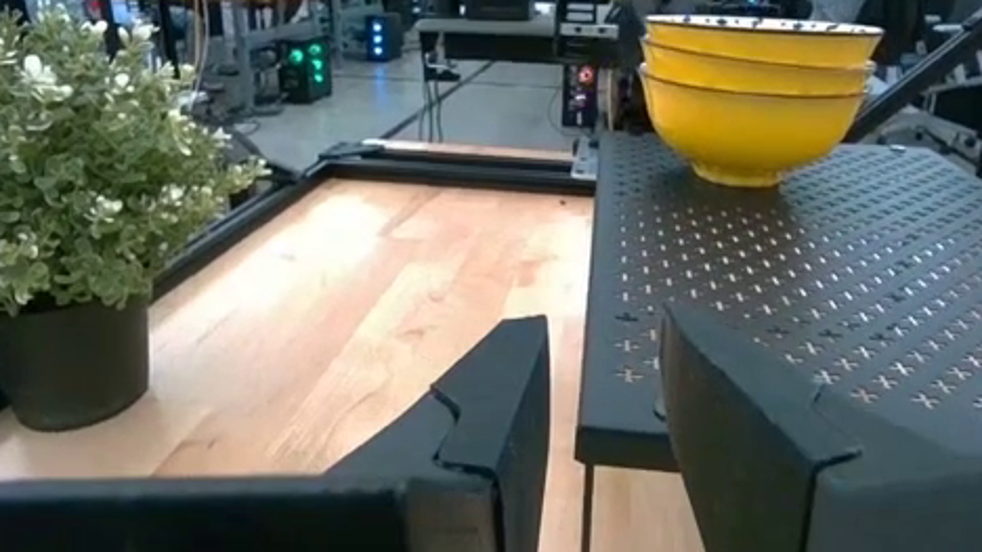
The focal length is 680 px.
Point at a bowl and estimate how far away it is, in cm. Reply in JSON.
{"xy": [773, 40], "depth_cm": 30.8}
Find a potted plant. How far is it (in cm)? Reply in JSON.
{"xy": [47, 179], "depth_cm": 28.8}
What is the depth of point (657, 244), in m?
0.286
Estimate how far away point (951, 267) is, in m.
0.272
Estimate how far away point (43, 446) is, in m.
0.363
